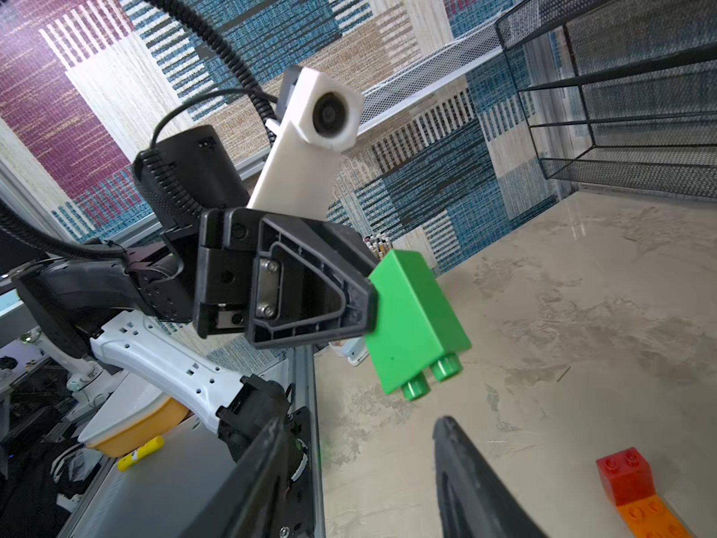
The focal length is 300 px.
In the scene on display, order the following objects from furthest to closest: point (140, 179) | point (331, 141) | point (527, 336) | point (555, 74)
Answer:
1. point (555, 74)
2. point (527, 336)
3. point (140, 179)
4. point (331, 141)

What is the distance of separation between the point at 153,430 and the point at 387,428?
0.581 meters

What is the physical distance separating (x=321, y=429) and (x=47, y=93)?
0.717m

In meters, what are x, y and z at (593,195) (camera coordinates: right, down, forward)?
(0.507, -0.148, 0.645)

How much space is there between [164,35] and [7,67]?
0.257 metres

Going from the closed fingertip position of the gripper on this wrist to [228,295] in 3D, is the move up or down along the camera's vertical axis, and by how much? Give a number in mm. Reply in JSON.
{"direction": "up", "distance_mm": 37}

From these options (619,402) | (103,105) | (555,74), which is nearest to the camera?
(619,402)

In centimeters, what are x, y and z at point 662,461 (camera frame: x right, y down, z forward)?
(27.3, 16.1, 27.0)

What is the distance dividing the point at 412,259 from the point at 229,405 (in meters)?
0.398

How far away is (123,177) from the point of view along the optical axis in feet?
1.925

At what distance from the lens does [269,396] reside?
1.425 feet

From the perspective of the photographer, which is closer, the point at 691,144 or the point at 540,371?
the point at 540,371

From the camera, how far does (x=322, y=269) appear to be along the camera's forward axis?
12.9cm

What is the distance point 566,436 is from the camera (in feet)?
1.054

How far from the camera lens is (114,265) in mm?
252

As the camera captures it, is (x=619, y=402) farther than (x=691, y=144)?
No

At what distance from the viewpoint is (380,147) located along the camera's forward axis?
0.654 metres

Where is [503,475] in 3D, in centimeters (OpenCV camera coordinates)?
(15.4, 20.4, 32.2)

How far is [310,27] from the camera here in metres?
0.561

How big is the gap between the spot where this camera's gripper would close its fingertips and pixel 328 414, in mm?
463

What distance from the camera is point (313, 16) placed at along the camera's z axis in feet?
1.828

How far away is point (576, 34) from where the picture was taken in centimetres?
54.9

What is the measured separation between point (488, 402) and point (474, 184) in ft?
1.596

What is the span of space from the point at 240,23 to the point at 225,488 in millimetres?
684

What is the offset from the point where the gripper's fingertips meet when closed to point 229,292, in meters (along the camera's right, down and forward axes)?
(-0.067, -0.039, 0.059)

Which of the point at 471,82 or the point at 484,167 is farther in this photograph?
the point at 484,167

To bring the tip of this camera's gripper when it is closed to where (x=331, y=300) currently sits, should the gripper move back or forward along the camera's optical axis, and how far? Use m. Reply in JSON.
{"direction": "forward", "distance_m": 0.054}
